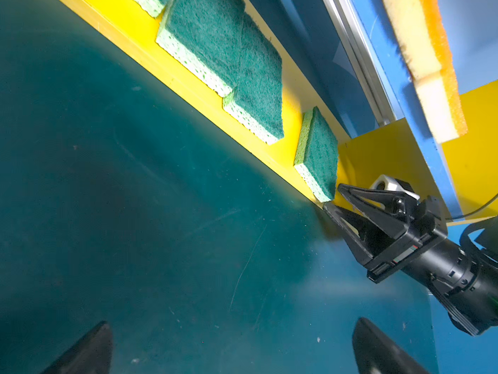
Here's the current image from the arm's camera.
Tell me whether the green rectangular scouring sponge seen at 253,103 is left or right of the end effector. right
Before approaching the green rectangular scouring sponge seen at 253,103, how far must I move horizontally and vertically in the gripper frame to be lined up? right: 2 cm and up: 6 cm
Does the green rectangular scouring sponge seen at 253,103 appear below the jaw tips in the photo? no
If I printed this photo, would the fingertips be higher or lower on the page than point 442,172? lower
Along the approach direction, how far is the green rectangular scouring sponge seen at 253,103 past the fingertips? 17 cm
